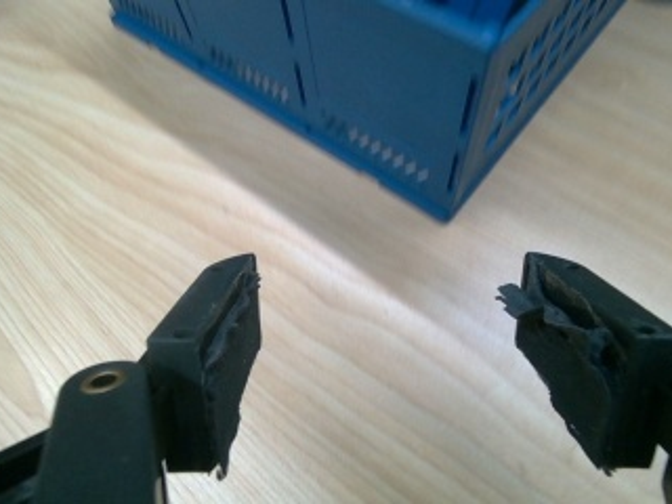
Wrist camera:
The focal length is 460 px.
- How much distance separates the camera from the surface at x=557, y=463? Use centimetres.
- ~16.1 cm.
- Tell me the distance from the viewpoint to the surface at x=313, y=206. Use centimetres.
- ~21.9 cm.
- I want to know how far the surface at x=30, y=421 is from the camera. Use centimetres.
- ~18.5 cm.
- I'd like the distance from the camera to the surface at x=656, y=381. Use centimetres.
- ~6.6 cm.
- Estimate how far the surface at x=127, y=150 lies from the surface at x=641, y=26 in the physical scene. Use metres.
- ~0.299 m.
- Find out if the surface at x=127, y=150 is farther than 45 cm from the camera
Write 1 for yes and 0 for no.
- 0
